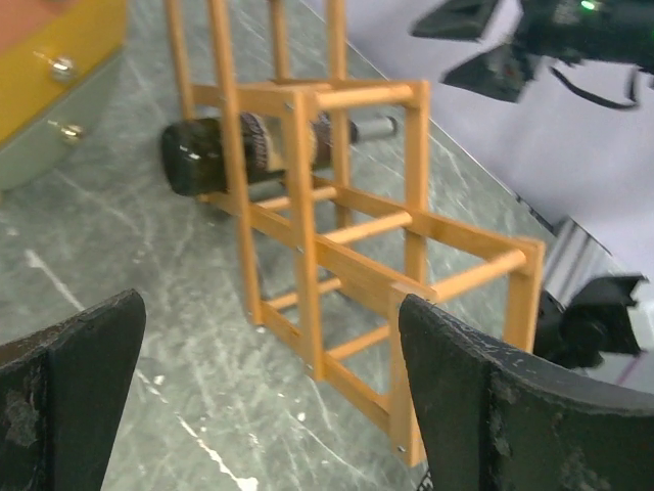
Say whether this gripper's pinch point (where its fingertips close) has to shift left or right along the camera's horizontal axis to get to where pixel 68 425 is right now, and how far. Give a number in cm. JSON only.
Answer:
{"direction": "left", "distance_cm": 3.9}

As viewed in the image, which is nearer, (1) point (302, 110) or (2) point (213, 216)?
(1) point (302, 110)

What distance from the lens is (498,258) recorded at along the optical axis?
30.1 cm

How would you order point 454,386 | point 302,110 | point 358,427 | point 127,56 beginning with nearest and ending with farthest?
1. point 454,386
2. point 302,110
3. point 358,427
4. point 127,56

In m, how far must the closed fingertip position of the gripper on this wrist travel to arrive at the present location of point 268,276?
0.343

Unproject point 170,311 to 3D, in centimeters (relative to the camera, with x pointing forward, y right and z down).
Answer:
(42.3, -15.5, 6.5)

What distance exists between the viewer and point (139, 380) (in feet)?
1.257

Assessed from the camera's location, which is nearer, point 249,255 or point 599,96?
point 249,255

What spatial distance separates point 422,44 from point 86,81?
1.807 feet

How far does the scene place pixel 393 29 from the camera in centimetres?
76.1

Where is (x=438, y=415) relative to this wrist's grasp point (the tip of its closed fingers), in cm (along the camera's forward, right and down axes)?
(-3.5, 4.7, 2.4)

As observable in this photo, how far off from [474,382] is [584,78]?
2.298 ft

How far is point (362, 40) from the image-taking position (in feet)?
2.634

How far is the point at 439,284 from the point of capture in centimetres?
27.1

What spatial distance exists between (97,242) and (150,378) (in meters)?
0.147

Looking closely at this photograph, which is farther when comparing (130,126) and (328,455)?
(130,126)

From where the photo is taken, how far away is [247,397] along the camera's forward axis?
1.370ft

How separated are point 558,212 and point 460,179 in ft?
0.666

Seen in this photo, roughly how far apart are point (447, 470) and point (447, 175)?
2.081 ft

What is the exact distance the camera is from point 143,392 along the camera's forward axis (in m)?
0.380

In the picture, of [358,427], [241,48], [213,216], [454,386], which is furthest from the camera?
[241,48]

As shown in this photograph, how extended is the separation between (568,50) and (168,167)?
0.376 meters

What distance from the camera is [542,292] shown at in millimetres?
646

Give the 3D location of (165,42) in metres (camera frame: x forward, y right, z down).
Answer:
(0.589, -0.224, -0.280)

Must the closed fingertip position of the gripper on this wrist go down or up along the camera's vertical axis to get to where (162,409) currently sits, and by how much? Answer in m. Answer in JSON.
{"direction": "down", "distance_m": 0.128}

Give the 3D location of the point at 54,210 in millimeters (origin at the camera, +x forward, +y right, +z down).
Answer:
(420, -275, -36)

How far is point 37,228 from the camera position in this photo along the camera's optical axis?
0.404 metres
